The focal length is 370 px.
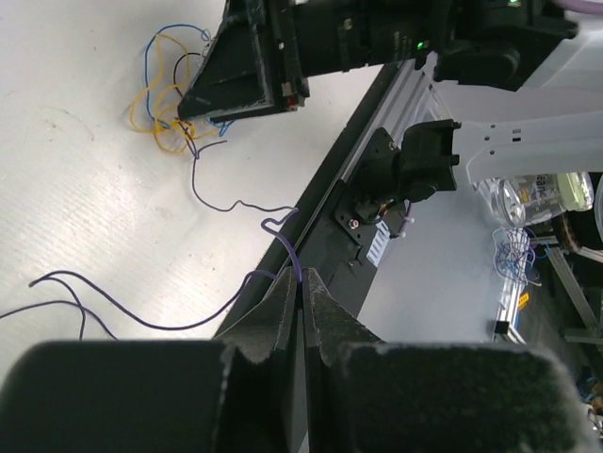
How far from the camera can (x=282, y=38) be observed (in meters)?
0.264

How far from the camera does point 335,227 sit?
50.6 cm

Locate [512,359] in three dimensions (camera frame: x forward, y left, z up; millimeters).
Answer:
(32, -18, -11)

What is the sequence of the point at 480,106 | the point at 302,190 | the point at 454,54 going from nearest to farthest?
the point at 454,54 → the point at 302,190 → the point at 480,106

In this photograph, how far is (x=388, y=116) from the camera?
62.2cm

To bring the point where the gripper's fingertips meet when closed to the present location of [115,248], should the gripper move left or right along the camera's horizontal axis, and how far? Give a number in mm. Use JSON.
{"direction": "left", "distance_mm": 166}

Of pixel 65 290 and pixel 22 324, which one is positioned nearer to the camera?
pixel 22 324

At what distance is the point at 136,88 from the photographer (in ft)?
1.163

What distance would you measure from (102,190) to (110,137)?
5.0cm

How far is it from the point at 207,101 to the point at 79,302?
0.640 ft

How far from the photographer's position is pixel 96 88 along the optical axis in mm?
332

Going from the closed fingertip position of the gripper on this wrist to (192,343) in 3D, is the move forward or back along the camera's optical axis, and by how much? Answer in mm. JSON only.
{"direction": "back", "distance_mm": 116}

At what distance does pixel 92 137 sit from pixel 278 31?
0.190 meters

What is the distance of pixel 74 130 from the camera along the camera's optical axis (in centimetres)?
31.6

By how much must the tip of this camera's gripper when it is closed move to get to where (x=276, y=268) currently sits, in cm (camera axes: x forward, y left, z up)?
(29.2, 3.1, -2.6)

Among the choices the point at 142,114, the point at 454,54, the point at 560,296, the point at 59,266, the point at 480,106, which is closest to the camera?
the point at 454,54

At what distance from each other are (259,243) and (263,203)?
0.160 ft

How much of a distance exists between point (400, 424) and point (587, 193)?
2.947 feet

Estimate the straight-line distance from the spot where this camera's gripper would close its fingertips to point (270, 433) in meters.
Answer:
0.092

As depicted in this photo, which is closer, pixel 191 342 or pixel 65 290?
pixel 191 342

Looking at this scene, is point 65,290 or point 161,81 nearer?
point 65,290

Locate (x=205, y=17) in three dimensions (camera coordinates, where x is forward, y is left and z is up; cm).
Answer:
(41.5, 11.1, 24.3)

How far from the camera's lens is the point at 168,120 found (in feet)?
1.219

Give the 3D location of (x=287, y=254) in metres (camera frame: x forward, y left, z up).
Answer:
(0.454, 0.020, -0.027)

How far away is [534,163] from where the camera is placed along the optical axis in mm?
397

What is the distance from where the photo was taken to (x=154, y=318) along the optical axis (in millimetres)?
341

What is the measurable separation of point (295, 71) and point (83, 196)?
20.8cm
